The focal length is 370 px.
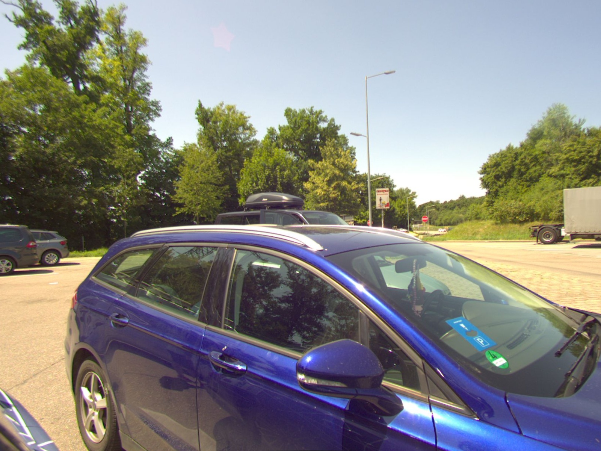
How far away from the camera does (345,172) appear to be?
24.5 metres

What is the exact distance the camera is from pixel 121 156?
25.7 meters

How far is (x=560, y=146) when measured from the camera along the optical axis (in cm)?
3632

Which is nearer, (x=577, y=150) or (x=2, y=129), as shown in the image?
(x=2, y=129)

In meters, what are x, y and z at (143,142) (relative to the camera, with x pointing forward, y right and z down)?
(37.45, -15.45, -7.94)

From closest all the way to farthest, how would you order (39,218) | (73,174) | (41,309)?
(41,309) → (73,174) → (39,218)

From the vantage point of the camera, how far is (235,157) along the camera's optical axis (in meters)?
53.2

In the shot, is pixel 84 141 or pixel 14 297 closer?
pixel 14 297

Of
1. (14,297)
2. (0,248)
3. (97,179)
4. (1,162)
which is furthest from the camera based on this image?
(97,179)

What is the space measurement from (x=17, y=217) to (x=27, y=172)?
3.05 metres

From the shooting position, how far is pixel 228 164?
49863mm

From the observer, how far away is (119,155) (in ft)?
93.9

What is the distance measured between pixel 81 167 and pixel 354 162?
19.2 metres

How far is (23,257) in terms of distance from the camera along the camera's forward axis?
13.4 metres

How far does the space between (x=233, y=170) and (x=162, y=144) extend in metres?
8.60

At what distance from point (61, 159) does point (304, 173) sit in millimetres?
46712

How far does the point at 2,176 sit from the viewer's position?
957 inches

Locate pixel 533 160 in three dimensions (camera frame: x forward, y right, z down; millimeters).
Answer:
(47042, 29908, -8081)

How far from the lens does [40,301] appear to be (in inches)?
325

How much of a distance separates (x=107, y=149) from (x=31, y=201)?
6.53 m

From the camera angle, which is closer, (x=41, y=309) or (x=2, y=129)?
(x=41, y=309)

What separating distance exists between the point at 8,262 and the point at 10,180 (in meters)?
15.5

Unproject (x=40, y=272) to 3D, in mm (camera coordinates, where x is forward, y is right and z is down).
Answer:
(14323, -9690, 1714)
